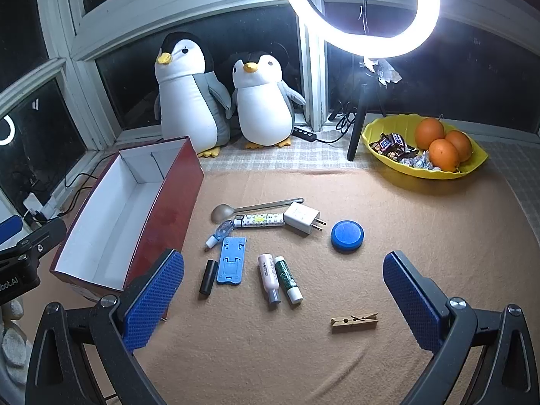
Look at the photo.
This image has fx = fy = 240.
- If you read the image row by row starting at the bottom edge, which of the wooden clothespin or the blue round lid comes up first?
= the wooden clothespin
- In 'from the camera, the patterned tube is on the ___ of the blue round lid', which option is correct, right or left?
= left
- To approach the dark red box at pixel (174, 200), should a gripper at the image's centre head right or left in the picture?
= left
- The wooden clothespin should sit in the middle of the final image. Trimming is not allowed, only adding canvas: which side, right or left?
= right
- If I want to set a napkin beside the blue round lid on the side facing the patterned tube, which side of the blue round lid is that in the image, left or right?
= left
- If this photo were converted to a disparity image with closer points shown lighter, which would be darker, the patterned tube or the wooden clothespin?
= the patterned tube
